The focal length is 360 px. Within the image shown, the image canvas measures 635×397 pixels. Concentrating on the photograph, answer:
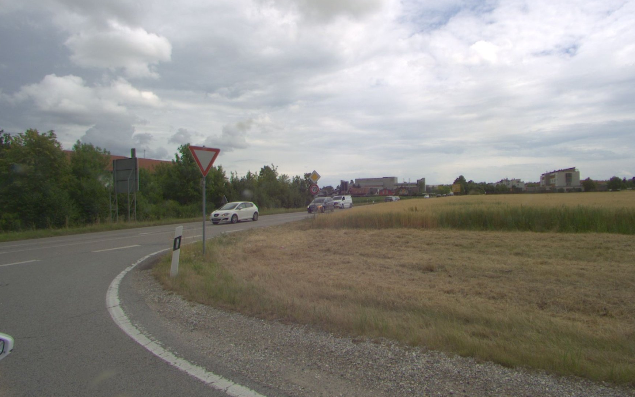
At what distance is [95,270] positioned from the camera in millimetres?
8007

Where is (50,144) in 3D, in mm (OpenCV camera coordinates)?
(-20314, -3930, 28182)

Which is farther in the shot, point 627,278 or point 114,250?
point 114,250

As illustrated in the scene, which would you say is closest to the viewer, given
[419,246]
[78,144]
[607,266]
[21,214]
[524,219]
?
[607,266]

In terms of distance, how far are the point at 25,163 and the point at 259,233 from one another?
22688 millimetres

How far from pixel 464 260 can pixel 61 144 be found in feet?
120

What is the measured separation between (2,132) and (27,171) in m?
6.01

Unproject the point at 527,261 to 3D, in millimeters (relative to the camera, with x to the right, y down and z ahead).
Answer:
(5058, 1468, 8463)

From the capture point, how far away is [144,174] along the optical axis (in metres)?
39.3

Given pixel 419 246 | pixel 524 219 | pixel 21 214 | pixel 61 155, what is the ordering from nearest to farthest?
pixel 419 246 < pixel 524 219 < pixel 21 214 < pixel 61 155

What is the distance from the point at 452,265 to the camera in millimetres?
7921

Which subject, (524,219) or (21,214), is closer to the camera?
(524,219)

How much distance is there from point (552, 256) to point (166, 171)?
40.8m

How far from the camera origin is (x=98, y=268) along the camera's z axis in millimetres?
8287

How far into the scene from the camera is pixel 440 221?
52.5ft

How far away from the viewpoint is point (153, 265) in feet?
29.1

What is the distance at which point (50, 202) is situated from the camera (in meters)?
26.9

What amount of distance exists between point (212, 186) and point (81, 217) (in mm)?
16135

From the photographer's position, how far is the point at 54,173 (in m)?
29.2

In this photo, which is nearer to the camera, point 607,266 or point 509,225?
point 607,266

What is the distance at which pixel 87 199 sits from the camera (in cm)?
3000

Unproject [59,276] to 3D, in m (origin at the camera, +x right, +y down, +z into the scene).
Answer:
(-5.22, 1.52, 7.48)

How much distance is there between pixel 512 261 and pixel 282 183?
176 feet
